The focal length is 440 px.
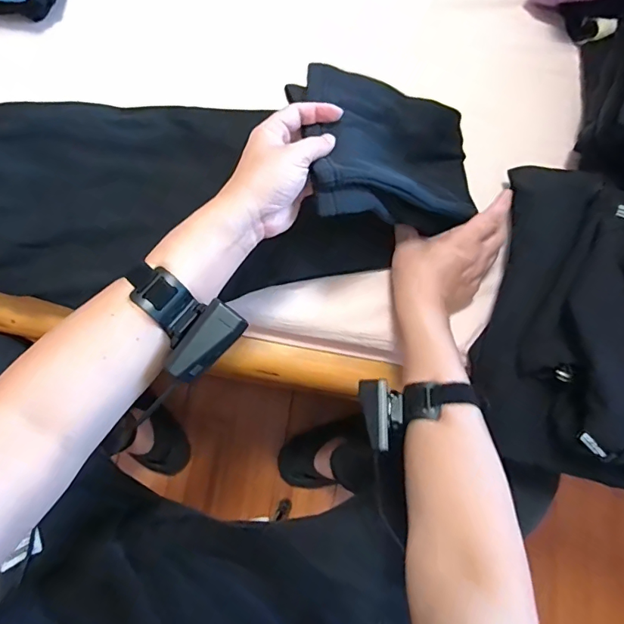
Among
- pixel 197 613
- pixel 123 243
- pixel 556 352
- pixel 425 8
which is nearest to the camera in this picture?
pixel 197 613

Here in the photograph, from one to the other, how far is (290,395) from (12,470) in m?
0.79

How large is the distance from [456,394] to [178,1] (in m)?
0.67

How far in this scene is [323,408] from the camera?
1032 mm

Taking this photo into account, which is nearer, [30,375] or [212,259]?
[30,375]

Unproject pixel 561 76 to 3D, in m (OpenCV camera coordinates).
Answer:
(0.356, -0.342, 0.640)

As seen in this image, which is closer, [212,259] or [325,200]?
[212,259]

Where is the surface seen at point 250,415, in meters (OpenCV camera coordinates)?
(-0.146, 0.232, 1.036)

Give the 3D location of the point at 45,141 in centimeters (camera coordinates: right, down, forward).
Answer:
(-31.6, -20.3, 47.7)

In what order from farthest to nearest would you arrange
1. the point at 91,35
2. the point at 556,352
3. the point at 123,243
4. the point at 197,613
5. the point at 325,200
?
1. the point at 91,35
2. the point at 123,243
3. the point at 556,352
4. the point at 325,200
5. the point at 197,613

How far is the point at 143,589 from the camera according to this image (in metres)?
0.35

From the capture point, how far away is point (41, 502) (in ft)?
1.00

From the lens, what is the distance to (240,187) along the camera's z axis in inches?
14.40

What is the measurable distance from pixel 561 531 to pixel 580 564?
0.07 metres

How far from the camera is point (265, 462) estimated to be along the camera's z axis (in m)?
1.00

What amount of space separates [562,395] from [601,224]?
0.586ft

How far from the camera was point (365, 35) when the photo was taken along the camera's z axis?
0.65 m

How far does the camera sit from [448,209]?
0.46 meters

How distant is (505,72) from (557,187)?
235 millimetres

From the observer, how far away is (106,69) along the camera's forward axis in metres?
0.62

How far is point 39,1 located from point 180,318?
563 millimetres

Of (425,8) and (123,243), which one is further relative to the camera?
(425,8)

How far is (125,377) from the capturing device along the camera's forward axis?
33.2cm
